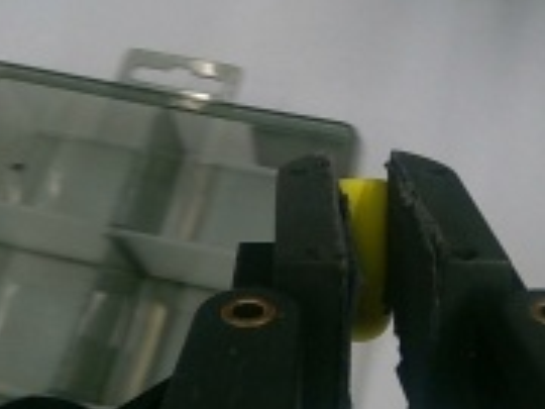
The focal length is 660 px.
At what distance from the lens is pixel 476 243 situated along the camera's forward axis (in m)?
0.075

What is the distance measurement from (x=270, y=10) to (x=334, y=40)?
3.1cm

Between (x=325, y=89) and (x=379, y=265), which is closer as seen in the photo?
(x=379, y=265)

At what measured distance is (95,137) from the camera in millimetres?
252

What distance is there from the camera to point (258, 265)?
83 mm

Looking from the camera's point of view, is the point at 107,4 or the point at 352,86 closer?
the point at 352,86

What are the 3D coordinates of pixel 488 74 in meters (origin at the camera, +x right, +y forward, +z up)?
(0.088, 0.261, 0.053)

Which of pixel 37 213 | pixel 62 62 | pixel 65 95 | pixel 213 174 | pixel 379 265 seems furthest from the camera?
pixel 62 62

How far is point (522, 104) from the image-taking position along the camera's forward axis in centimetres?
25.5

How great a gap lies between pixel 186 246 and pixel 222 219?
48 millimetres

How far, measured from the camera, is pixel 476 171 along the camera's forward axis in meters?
0.244

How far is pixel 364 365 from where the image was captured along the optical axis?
0.720ft

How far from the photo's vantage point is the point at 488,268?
72mm

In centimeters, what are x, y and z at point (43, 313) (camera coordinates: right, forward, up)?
(-7.8, 23.0, -3.7)

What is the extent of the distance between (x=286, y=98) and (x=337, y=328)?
192mm

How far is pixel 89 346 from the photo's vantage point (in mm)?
225

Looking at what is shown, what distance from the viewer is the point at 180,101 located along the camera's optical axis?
21.9cm

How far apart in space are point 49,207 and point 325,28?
0.430ft

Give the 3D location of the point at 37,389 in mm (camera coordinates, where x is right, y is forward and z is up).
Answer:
(-76, 221, -60)

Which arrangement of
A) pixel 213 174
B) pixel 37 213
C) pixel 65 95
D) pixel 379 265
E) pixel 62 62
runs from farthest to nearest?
pixel 62 62
pixel 213 174
pixel 65 95
pixel 37 213
pixel 379 265

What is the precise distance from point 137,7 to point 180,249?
0.135m

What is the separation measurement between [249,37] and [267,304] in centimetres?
21.9
